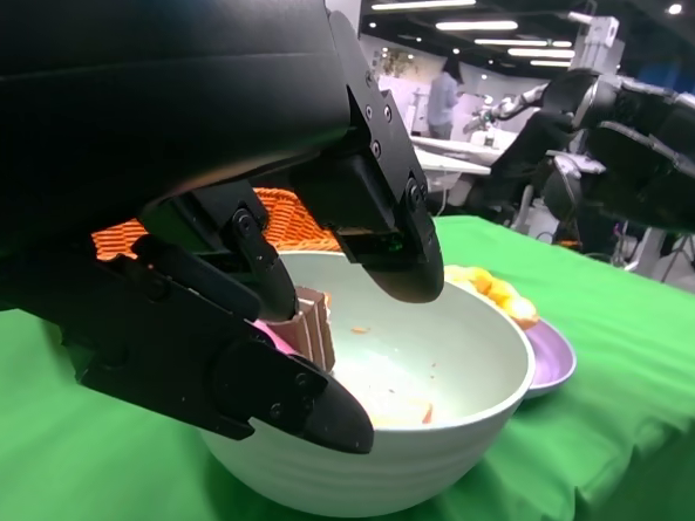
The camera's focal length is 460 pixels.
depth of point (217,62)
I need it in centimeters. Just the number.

7.8

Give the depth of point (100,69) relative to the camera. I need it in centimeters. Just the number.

6.6

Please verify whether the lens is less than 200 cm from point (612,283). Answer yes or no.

yes

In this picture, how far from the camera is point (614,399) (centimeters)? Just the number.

38.1

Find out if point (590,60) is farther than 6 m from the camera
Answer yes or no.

no

